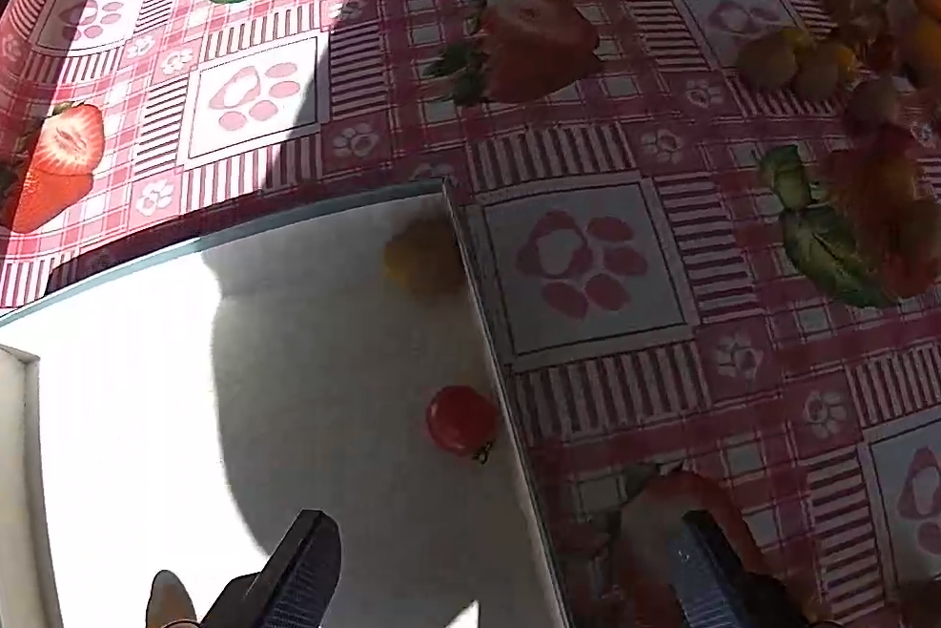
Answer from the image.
Q1. Judging by the image, how wide do you think the red cherry tomato at pixel [459, 418] is? Use cm.
A1. 2.2 cm

Q2. i need the depth for the red cherry tomato at pixel [459, 418]
Use cm.
A2. 18.2 cm

